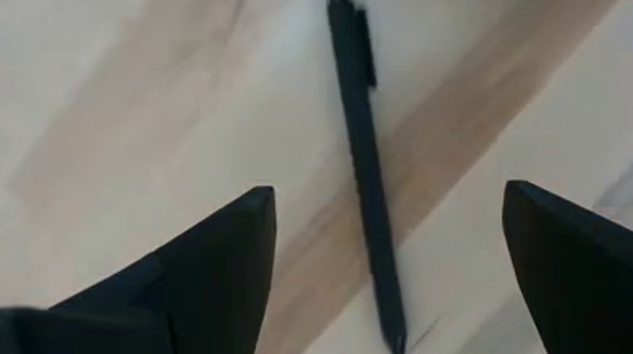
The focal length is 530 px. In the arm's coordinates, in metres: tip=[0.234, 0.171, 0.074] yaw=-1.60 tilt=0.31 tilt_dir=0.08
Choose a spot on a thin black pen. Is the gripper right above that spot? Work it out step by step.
Thin black pen: at (363, 143)
Where the gripper would land: (375, 160)
Error right in the image ≈ -0.005 m
Error up in the image ≈ 0.006 m
Image right, in the arm's axes = (cos(yaw), sin(yaw)) = (cos(-1.60), sin(-1.60)) = (-0.029, -1.000)
Image up, in the arm's axes = (-sin(yaw), cos(yaw)) = (1.000, -0.029)
Move = error right * image right + error up * image up = -0.005 * (-0.029, -1.000) + 0.006 * (1.000, -0.029) = (0.006, 0.005) m
Target = tip + move = (0.234, 0.171) + (0.006, 0.005) = (0.240, 0.176) m
Distance to move = sqrt(0.006^2 + 0.005^2) = 0.008 m
Lined up (within 0.02 m)? 0.008 < 0.02, so yes
